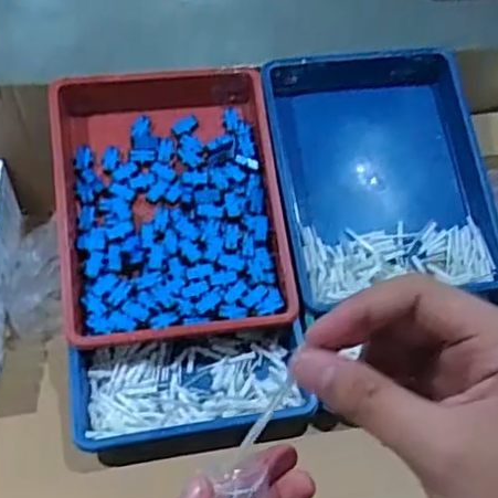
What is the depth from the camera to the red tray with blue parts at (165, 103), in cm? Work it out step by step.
Opposite edges: (176, 70), (176, 338)
True size parallel to the image plane ≈ 29.2 cm
Apparent size = 338 - 70 = 268 px
Focal length ≈ 670 px
Depth = focal length · true size / apparent size = 670 · 29.2 / 268 = 73.0 cm
